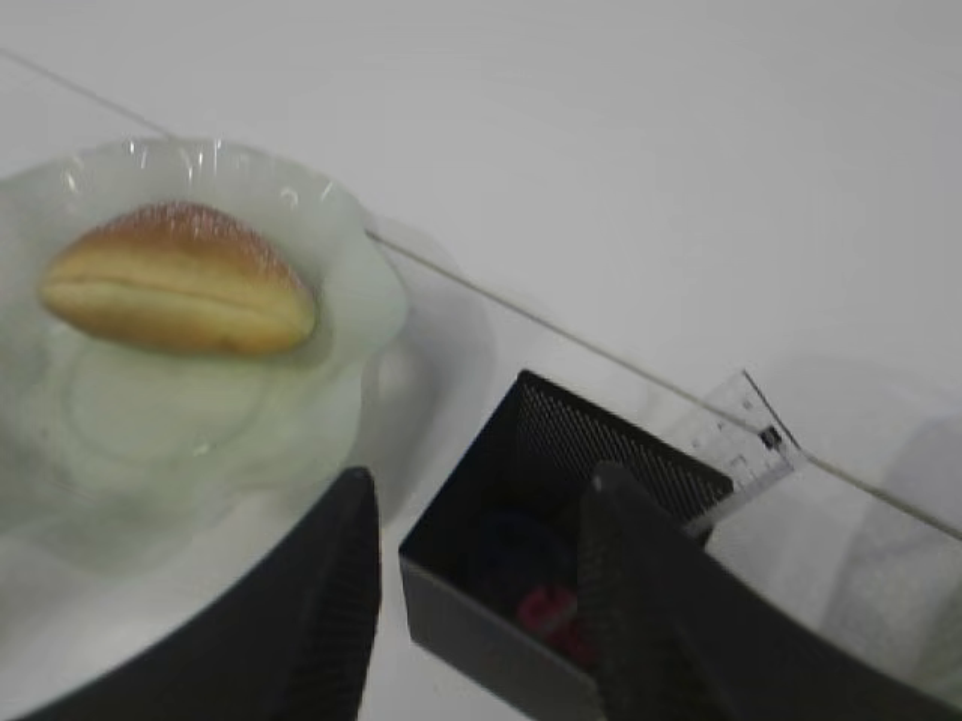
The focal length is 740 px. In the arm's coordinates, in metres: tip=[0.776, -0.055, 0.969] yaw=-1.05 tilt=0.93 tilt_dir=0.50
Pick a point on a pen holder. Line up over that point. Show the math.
Pen holder: at (496, 633)
Where the gripper would land: (461, 585)
Error right in the image ≈ 0.010 m
Error up in the image ≈ -0.010 m
Image right, in the arm's axes = (cos(yaw), sin(yaw)) = (cos(-1.05), sin(-1.05)) = (0.498, -0.867)
Image up, in the arm's axes = (-sin(yaw), cos(yaw)) = (0.867, 0.498)
Move = error right · image right + error up · image up = 0.010 · (0.498, -0.867) + (-0.010) · (0.867, 0.498) = (-0.004, -0.014) m
Target = tip + move = (0.776, -0.055) + (-0.004, -0.014) = (0.772, -0.069) m
Length of the move = √((-0.004)² + (-0.014)²) = 0.015 m
Lined up before moving (within 0.02 m)? 0.015 < 0.02, so yes
